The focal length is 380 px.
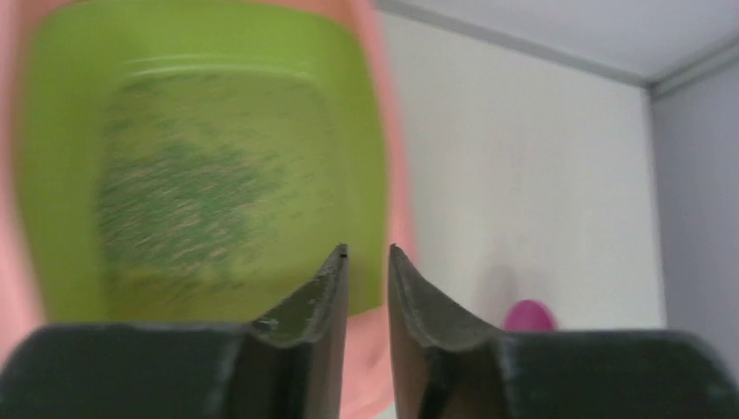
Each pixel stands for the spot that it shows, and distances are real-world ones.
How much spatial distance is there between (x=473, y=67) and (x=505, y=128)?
0.088 meters

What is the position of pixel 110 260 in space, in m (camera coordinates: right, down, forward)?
(-0.228, 0.044, 0.323)

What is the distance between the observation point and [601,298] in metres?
0.460

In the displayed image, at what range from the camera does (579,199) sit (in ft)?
1.583

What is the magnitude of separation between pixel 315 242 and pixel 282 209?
4.6 centimetres

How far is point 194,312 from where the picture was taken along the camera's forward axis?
1.093 feet

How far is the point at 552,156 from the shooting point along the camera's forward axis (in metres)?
0.484

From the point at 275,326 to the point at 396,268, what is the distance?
0.049m

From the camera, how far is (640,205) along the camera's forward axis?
0.511 m

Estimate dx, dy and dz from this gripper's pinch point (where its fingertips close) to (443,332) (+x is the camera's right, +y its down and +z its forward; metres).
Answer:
(0.015, 0.006, -0.078)

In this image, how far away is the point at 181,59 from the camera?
37.5cm

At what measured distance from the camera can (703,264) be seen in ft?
1.631

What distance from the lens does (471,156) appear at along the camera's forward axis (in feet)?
1.471

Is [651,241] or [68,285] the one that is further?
[651,241]

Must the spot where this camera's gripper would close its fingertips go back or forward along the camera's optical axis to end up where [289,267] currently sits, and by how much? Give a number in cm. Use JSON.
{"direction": "forward", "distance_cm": 21.5}

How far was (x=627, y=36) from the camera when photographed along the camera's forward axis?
49.6 cm

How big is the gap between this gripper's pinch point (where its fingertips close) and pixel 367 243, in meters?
0.229

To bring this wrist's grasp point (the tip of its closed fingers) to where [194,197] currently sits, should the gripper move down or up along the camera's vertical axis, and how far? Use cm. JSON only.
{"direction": "up", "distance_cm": 2.8}

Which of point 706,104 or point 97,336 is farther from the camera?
point 706,104

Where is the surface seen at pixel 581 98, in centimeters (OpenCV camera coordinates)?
(29.2, -15.6, 52.2)

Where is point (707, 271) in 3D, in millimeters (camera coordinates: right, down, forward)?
(444, 82, 493)

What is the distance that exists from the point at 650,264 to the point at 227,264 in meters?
0.526

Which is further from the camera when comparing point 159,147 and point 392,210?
point 159,147

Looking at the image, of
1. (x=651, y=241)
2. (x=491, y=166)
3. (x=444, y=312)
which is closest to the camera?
(x=444, y=312)

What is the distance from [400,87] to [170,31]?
24.3cm

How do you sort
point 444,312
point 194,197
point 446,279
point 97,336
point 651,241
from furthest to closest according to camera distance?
point 651,241 → point 446,279 → point 194,197 → point 444,312 → point 97,336

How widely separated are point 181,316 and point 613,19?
59.7cm
